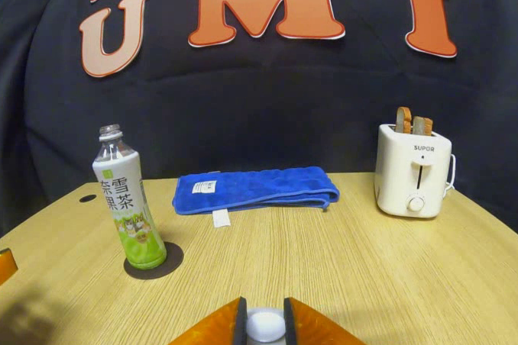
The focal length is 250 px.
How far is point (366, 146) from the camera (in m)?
0.602
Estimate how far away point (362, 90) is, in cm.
51.8
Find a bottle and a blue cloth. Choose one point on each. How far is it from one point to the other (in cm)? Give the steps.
Bottle: pixel (118, 160), depth ≈ 23.8 cm
Blue cloth: pixel (299, 185), depth ≈ 53.6 cm
Difference across the image ≈ 24.4 cm
Depth difference = 53.6 − 23.8 = 29.8 cm
Distance = √(difference across the image² + depth difference²) = √(24.4² + 29.8²) = 38.5 cm
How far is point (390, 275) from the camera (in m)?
0.276
